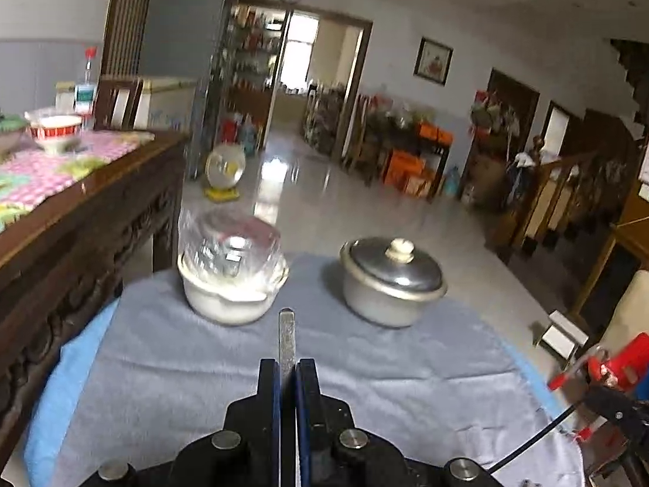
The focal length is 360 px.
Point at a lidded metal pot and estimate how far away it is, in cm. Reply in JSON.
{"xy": [392, 282], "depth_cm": 61.5}
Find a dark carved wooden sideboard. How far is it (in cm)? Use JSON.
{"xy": [7, 285], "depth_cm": 29.6}
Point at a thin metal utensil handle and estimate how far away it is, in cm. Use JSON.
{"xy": [286, 338], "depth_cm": 12.9}
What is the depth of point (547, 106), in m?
4.030
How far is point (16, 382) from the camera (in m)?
0.345
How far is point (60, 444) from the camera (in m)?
0.328
